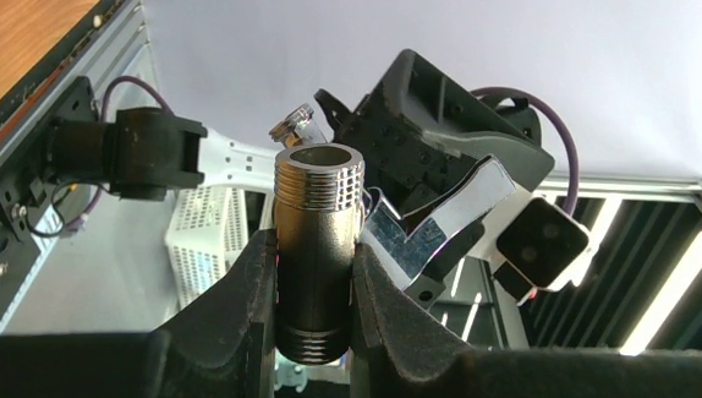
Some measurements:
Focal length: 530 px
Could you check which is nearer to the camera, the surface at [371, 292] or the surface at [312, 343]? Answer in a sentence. Comparing the surface at [371, 292] with the surface at [312, 343], the nearer to the camera is the surface at [371, 292].
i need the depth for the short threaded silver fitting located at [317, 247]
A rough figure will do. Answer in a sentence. The short threaded silver fitting located at [317, 247] has a depth from the camera of 12 centimetres.
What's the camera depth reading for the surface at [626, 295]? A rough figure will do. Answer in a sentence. Looking through the camera, the surface at [626, 295] is about 339 centimetres away.
